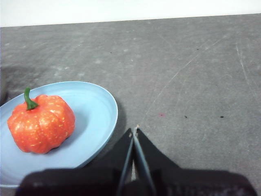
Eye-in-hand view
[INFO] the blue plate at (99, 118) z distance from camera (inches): 11.6
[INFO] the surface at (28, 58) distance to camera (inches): 20.0
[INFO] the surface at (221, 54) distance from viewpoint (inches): 17.3
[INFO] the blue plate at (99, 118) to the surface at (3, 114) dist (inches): 6.2
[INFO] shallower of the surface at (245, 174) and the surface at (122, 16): surface at (245, 174)
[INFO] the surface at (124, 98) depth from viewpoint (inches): 13.3
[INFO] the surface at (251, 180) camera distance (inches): 8.0
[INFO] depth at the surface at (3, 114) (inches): 11.8
